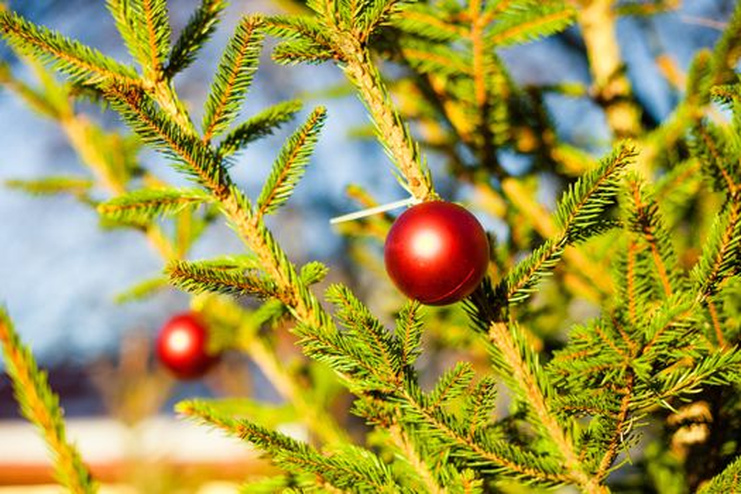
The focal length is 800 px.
Can the hand, opened 100 mm, get around the glossy red bauble at pixel (436, 253)?
yes
how wide would u say the fir twig at pixel (233, 76) is
In mm, please. Number only.
21
please estimate depth for the fir twig at pixel (233, 76)
In mm, please. Number only.
471
Give me the longest visible dimension of the fir twig at pixel (233, 76). In mm, please. Number only.
80
